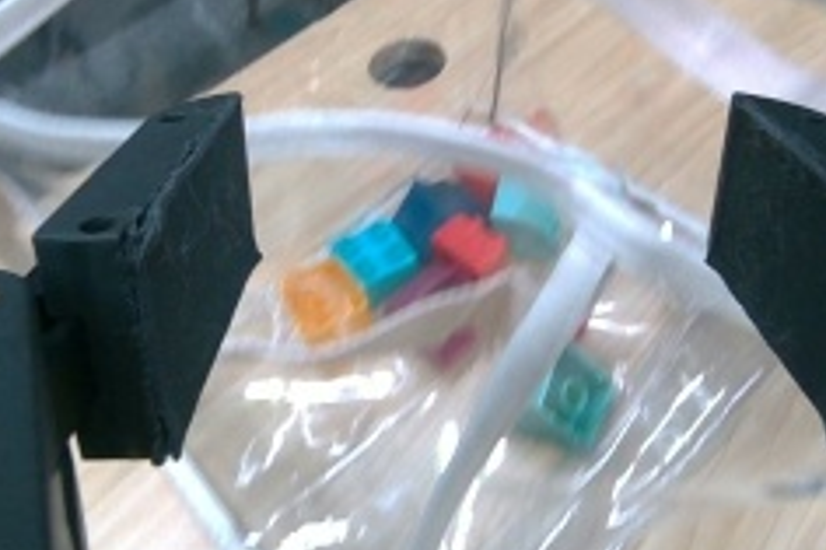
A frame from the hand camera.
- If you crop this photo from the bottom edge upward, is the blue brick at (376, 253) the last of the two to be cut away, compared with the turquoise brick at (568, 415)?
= yes
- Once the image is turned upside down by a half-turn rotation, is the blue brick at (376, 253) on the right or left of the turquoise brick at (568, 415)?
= right
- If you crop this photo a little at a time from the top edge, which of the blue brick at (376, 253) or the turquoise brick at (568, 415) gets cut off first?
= the blue brick
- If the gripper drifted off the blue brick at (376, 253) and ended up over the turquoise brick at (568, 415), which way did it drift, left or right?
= right
